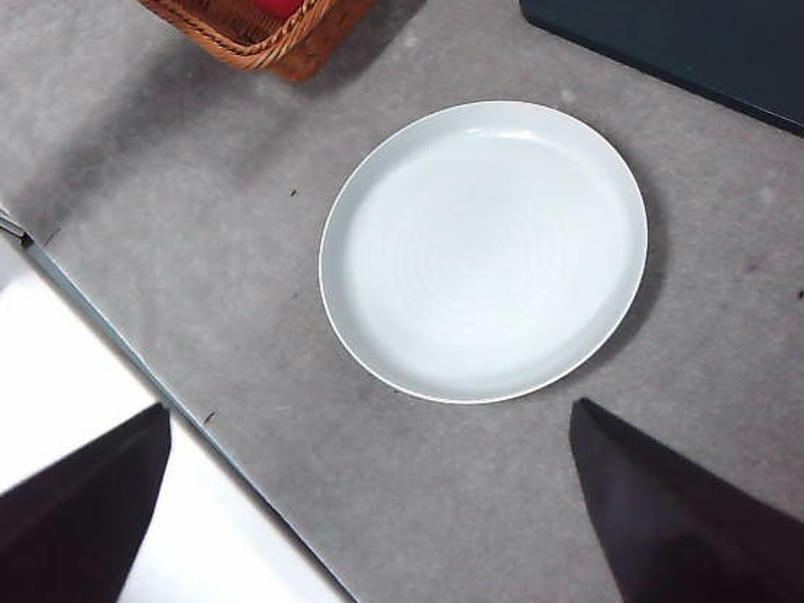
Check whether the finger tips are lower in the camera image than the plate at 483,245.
Yes.
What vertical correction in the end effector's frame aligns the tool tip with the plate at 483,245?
It's 5.5 cm down in the gripper's frame.
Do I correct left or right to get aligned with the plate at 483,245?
Right, I think.
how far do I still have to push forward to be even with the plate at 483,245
About 25.5 cm.
